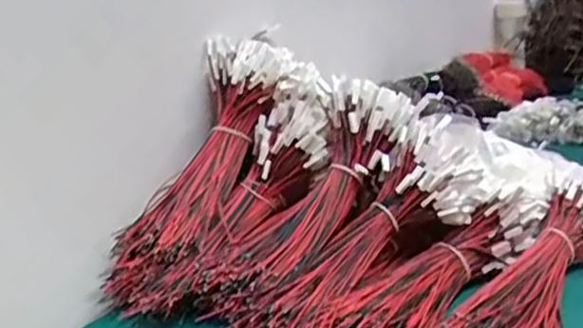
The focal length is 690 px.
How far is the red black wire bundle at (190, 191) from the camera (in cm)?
70.1
